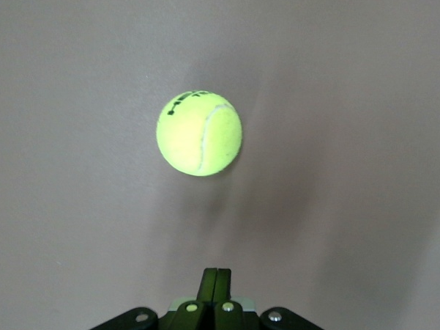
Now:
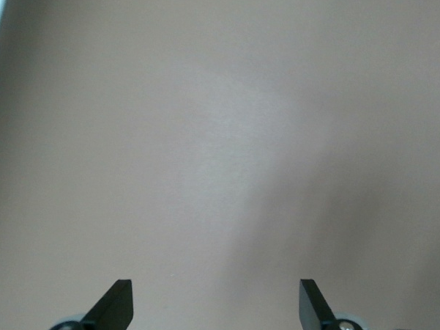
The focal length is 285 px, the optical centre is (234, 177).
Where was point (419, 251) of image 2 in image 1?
[383, 182]
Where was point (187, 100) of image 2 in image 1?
out of view
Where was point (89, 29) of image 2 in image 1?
out of view
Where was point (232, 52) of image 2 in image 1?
out of view
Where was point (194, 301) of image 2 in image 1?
[102, 286]
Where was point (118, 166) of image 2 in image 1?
out of view
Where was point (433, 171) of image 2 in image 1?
[396, 81]
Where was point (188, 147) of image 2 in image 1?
[64, 59]
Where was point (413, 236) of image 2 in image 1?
[375, 164]
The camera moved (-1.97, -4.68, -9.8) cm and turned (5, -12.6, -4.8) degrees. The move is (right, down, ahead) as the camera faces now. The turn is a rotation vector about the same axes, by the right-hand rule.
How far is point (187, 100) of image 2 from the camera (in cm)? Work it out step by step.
In image 1: out of view, so can't triangulate
Depth ≈ 36.0 cm
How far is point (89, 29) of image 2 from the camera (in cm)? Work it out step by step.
In image 1: out of view, so can't triangulate
Depth ≈ 37.0 cm
